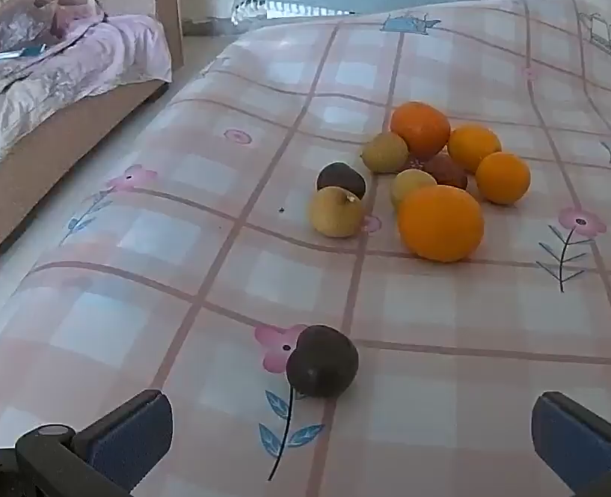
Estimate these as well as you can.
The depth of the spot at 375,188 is 323 millimeters.
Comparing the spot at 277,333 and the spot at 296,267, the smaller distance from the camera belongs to the spot at 277,333.
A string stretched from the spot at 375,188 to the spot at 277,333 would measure 129 millimeters.
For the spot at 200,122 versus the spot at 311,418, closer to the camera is the spot at 311,418.
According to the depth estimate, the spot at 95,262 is 249 millimeters from the camera.
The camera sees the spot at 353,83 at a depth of 442 millimeters.
